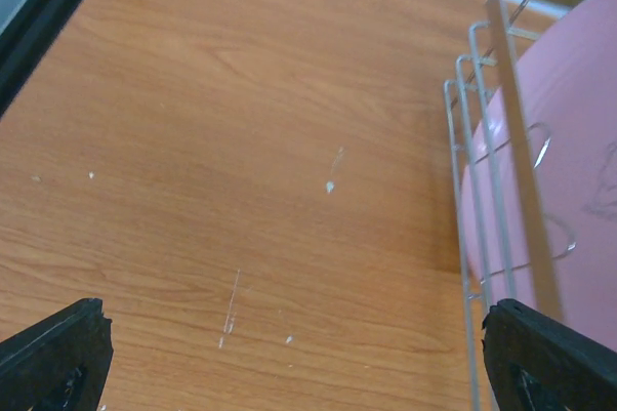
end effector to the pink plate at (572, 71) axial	0.172 meters
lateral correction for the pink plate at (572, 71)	right
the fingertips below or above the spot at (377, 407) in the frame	above
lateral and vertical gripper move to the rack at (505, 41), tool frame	0.122 meters right and 0.048 meters up
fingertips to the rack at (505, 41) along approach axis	0.175 meters
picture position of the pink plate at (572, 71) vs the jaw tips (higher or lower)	higher
